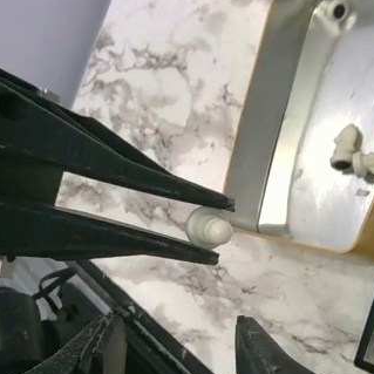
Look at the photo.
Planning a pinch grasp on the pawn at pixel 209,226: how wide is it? 16 mm
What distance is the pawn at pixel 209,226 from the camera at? 173 mm
